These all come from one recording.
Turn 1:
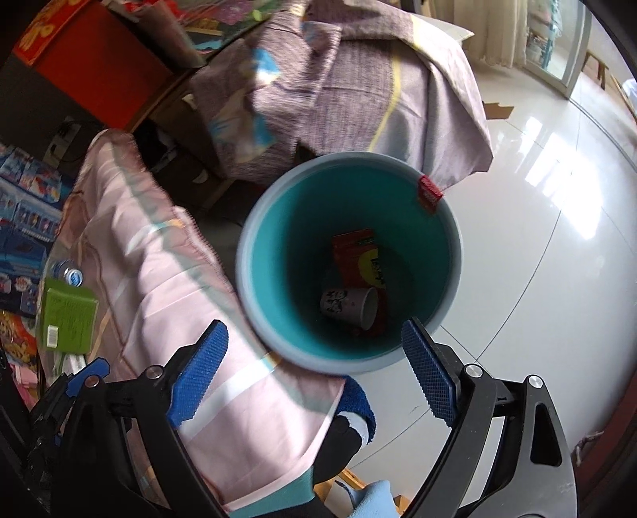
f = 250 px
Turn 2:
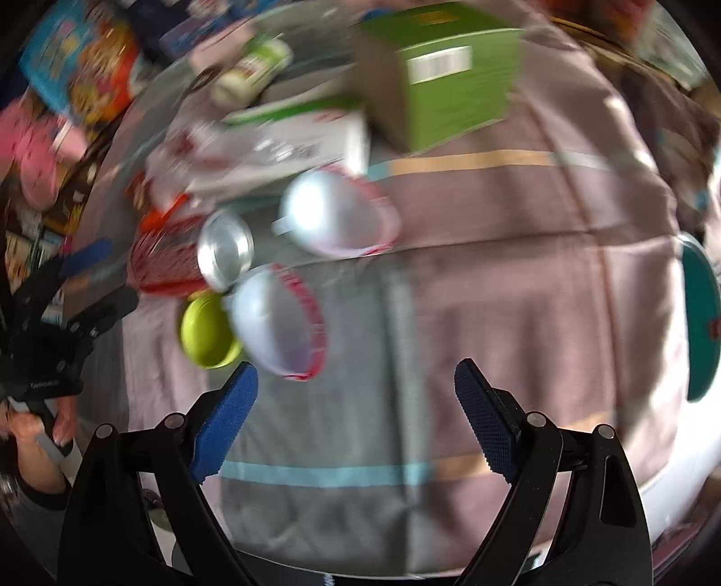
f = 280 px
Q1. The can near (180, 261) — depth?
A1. ~14.8 cm

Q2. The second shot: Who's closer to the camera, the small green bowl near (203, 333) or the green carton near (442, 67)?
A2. the green carton

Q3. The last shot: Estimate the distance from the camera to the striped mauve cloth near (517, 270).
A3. ~15.2 cm

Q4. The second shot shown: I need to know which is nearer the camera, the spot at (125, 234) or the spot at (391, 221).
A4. the spot at (391, 221)

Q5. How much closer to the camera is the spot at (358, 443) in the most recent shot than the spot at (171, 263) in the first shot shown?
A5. 6.6 cm

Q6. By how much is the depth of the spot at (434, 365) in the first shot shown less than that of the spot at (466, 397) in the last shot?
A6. 2.3 cm

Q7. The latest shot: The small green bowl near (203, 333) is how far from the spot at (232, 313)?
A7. ~5.4 cm

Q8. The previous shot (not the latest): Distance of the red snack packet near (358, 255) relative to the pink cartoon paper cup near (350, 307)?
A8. ~10.2 cm

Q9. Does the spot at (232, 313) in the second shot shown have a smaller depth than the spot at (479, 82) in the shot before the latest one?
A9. yes

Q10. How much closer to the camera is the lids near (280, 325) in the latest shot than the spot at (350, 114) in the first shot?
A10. 7.3 cm

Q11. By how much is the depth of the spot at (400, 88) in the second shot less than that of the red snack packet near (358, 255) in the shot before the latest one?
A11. 31.1 cm

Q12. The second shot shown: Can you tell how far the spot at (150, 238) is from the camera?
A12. ~16.2 cm

